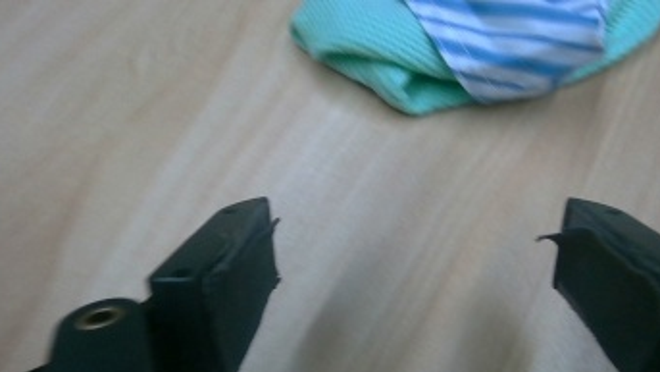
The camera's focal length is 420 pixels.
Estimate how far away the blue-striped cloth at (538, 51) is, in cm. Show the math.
Actual span ~ 5.5 cm
Edge pixels: (439, 51), (603, 51)
Apparent span = 603 - 439 = 164 px
Depth = focal length * actual span / apparent span = 420 * 5.5 / 164 = 14.1 cm
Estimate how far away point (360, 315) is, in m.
0.12
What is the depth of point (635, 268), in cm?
7.1
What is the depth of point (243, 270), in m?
0.08
